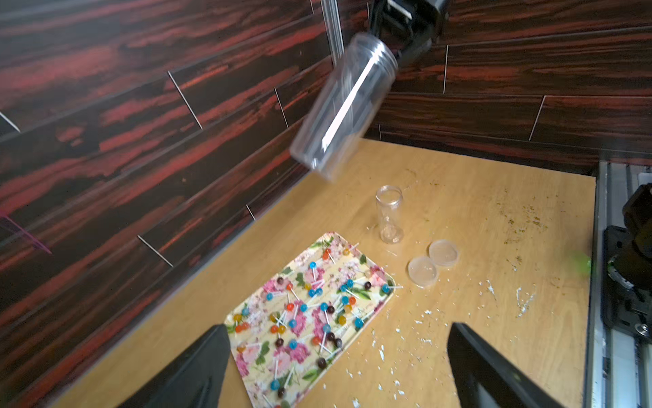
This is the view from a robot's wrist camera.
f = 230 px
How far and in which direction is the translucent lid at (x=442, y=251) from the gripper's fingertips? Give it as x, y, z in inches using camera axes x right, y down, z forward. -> (8.7, 1.4, 14.7)
